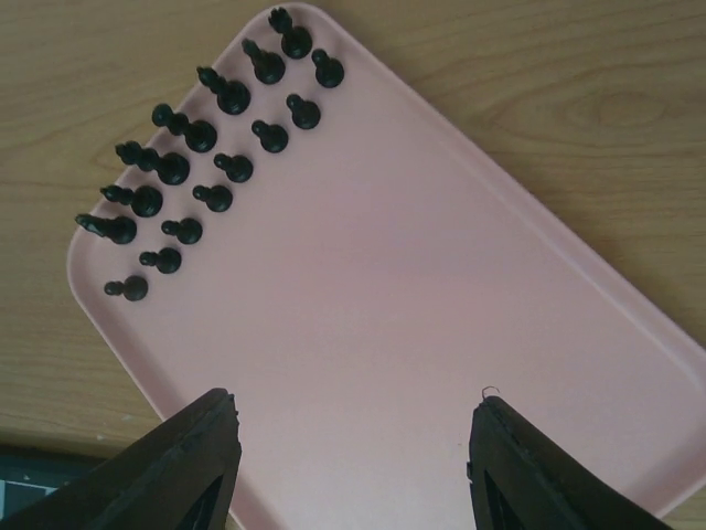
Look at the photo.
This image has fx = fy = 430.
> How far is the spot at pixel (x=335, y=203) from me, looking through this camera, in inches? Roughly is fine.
The depth is 9 in.
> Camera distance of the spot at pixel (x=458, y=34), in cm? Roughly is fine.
I'd estimate 22 cm.
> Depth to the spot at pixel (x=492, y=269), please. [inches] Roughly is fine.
That's 8 in.
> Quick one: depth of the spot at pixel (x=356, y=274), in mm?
I'd say 227 mm.
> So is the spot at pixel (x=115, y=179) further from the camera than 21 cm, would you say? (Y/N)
Y.
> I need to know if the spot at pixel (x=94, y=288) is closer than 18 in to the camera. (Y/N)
Y.
